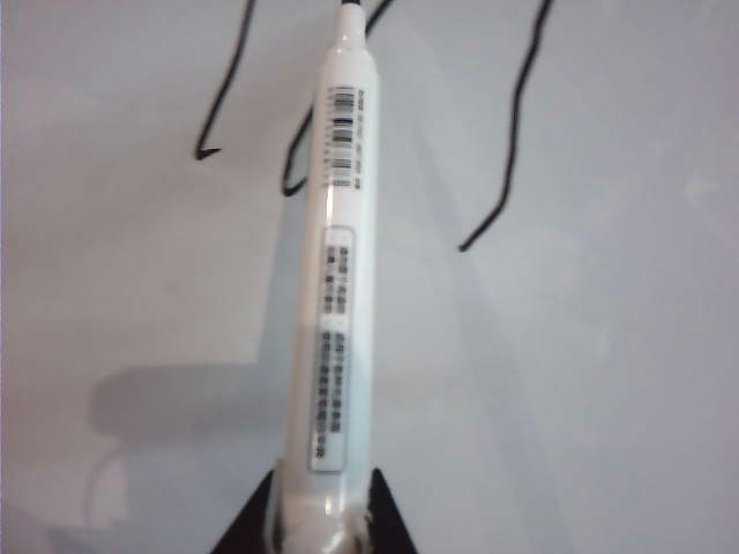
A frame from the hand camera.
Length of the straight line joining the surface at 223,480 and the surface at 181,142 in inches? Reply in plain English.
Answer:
6.1 inches or so.
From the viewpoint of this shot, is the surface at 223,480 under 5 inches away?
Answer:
no
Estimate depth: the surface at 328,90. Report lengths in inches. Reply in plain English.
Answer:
4.4 inches, roughly.
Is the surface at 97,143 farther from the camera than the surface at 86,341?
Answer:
no
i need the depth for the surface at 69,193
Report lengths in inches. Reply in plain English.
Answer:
I'd say 7.9 inches.
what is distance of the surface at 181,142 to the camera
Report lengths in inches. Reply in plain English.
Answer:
7.0 inches.
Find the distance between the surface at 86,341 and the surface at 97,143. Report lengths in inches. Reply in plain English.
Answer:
Close to 3.6 inches.
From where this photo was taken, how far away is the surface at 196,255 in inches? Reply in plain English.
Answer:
Maybe 7.7 inches.
